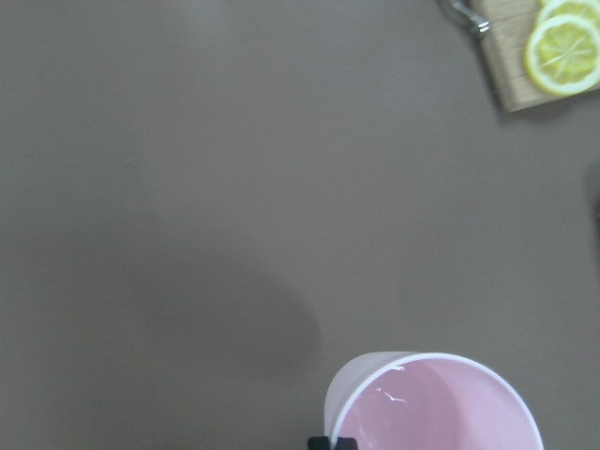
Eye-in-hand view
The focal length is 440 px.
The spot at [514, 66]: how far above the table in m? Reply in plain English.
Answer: It's 0.018 meters up.
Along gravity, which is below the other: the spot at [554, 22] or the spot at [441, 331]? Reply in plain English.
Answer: It's the spot at [441, 331].
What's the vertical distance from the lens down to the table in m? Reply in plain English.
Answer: It's 0.304 meters up.
